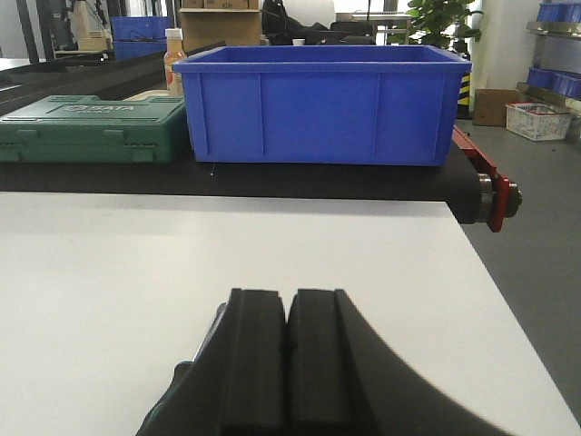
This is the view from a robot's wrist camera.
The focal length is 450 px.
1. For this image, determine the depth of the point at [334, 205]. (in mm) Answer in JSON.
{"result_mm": 732}
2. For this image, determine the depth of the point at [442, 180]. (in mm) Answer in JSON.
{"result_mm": 757}
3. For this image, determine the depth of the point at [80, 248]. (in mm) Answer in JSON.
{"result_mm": 612}
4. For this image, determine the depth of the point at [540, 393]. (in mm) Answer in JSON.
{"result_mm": 373}
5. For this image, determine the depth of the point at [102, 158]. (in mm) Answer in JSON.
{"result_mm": 810}
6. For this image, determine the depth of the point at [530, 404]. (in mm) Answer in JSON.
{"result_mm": 363}
